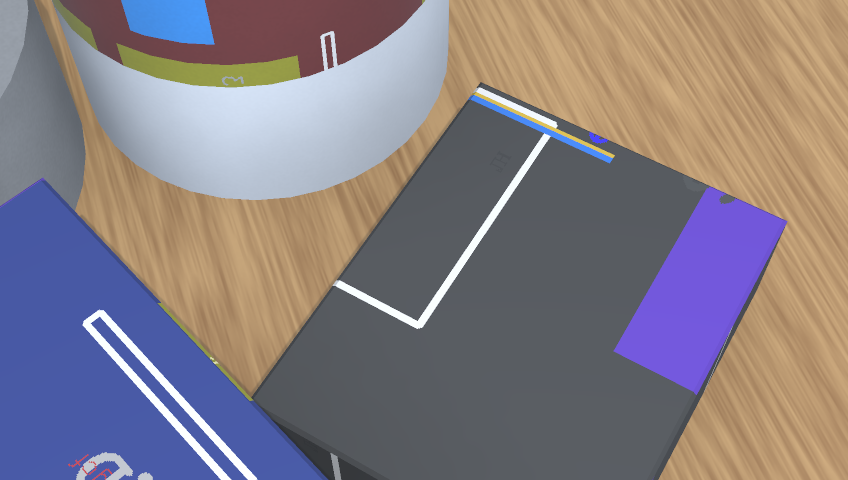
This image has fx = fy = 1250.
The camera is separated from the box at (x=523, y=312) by 23 cm.
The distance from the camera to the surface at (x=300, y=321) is 26 cm.
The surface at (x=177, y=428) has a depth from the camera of 19 cm.
